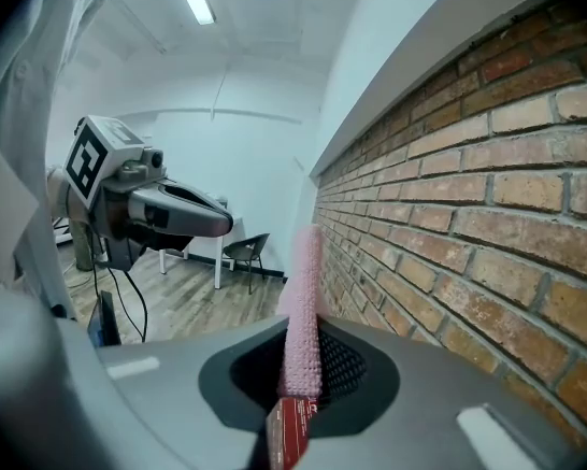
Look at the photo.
how far apart the cloth at column 306, row 288 and the surface at column 165, row 224
Measure in millimetres. Number only.
146
Say which is more distant from the camera: the surface at column 374, row 148 or the cloth at column 306, row 288.
surface at column 374, row 148
Can you tell me whether the surface at column 363, row 344 or the surface at column 271, row 289 is closer to the camera?
surface at column 363, row 344
how far between the surface at column 363, row 344 and the surface at column 289, row 179
Measure in millimetres. Number only.
2108
Which is the more distant of the surface at column 289, row 179 and the surface at column 310, row 332?
surface at column 289, row 179
